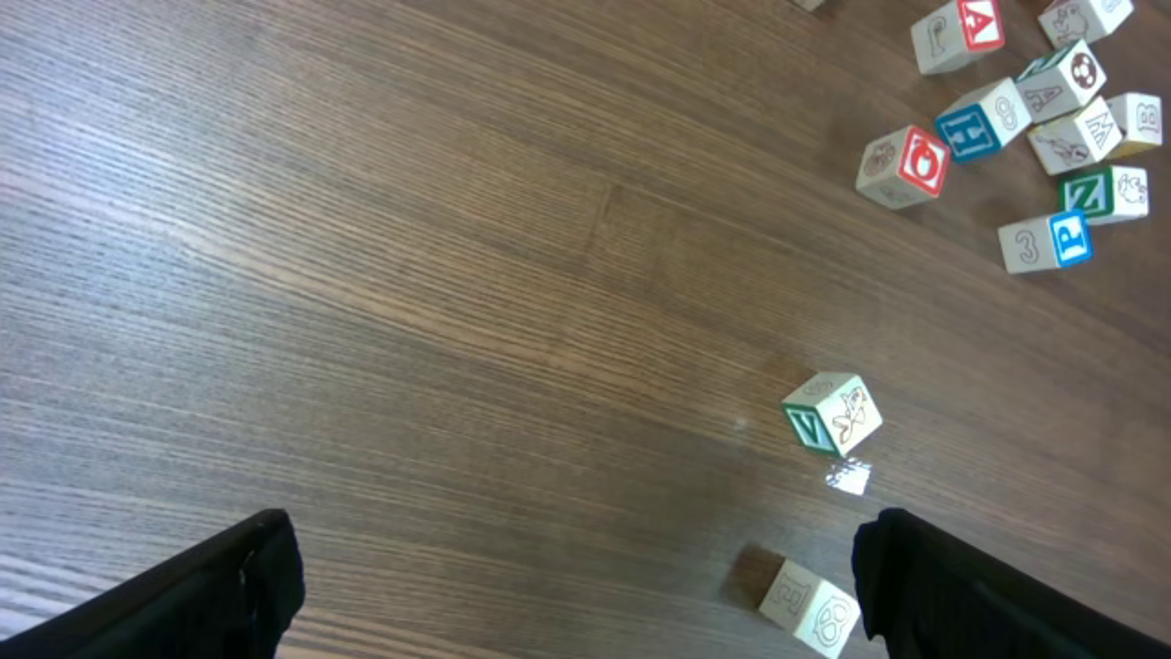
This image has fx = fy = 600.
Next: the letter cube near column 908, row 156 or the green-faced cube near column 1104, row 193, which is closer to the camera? the letter cube
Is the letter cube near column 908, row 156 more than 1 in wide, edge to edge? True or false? true
